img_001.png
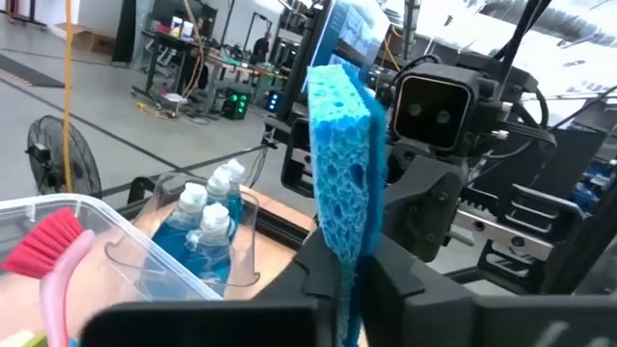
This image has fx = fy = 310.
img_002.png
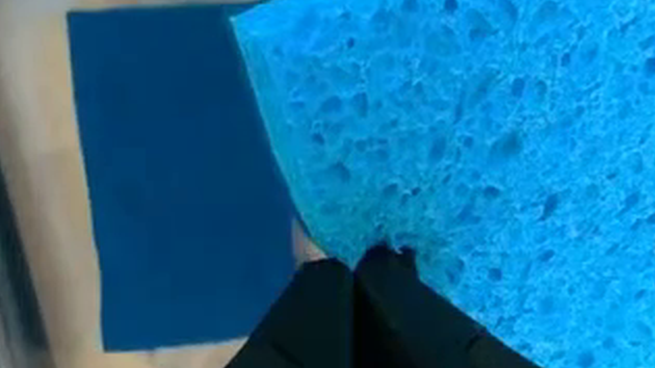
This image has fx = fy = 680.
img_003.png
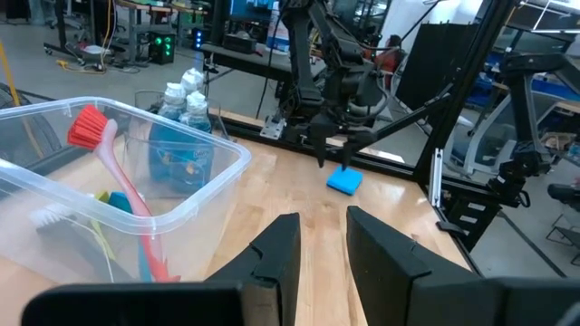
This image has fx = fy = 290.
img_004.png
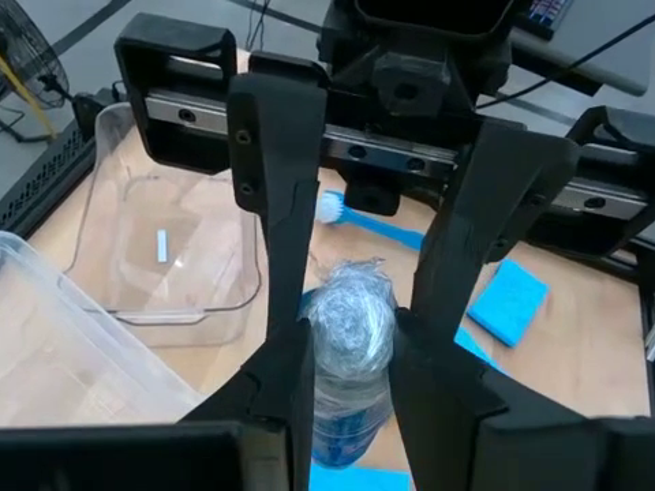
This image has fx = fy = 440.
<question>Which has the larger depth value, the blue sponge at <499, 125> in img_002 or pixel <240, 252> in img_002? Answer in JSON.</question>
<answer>{"answer": "pixel <240, 252> in img_002"}</answer>
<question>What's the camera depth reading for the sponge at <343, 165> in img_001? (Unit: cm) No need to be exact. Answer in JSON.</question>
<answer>{"answer_cm": 7}</answer>
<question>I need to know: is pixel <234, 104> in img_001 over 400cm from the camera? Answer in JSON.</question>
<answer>{"answer": true}</answer>
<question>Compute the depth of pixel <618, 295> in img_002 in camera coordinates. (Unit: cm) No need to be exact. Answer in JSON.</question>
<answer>{"answer_cm": 12}</answer>
